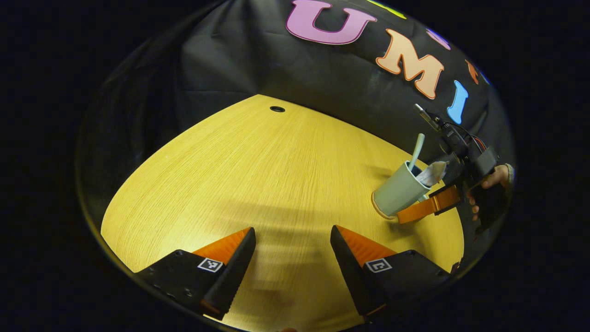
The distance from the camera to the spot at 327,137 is 42 cm.
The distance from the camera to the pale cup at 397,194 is 20 cm.
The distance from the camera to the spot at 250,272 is 12 cm.
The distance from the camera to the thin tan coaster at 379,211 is 24 cm.
